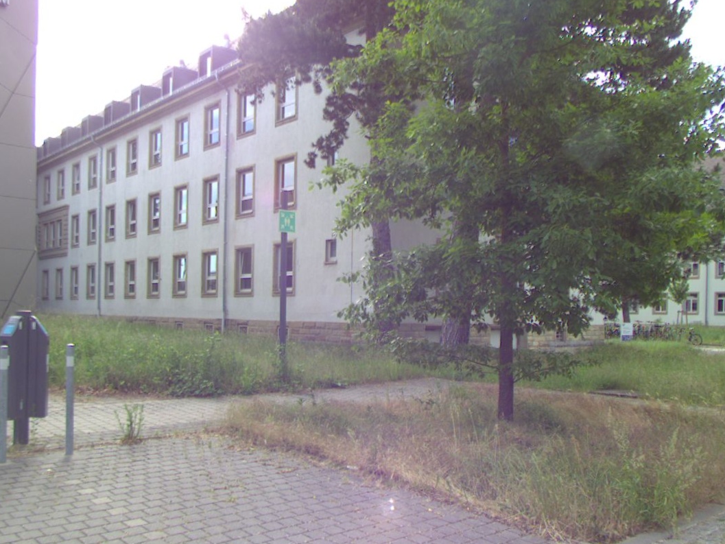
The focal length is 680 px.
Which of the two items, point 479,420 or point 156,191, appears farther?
point 156,191

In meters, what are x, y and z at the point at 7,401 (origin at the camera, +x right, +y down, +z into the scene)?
(-3.70, 1.29, 6.72)

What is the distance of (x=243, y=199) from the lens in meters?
31.5

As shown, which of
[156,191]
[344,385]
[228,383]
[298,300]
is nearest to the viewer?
[228,383]

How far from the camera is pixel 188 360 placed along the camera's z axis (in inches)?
466

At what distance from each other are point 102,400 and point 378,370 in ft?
19.6

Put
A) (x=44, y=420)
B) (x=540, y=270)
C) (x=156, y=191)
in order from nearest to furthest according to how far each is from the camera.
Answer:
(x=540, y=270)
(x=44, y=420)
(x=156, y=191)

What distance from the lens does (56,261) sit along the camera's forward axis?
47.4 meters

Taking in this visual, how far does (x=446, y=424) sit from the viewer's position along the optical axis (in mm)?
8400

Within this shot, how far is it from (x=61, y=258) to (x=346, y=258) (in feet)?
97.7

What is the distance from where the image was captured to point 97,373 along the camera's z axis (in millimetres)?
10684

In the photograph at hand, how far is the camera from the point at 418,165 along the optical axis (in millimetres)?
8410

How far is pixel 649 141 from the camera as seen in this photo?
349 inches

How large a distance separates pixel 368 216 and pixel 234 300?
21.8m

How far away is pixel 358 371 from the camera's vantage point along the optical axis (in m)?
13.6

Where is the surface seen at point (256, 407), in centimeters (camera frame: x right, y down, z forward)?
(-138, 169, 866)

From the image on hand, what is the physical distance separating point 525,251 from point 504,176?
160 cm

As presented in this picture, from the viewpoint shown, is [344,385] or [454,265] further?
[344,385]

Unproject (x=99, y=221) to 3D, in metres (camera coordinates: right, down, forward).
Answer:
(-16.63, -3.09, 41.92)

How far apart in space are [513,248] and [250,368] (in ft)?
19.5

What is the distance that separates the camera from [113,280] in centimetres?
4017

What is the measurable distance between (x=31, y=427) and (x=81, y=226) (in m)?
39.9

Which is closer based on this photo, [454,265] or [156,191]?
[454,265]
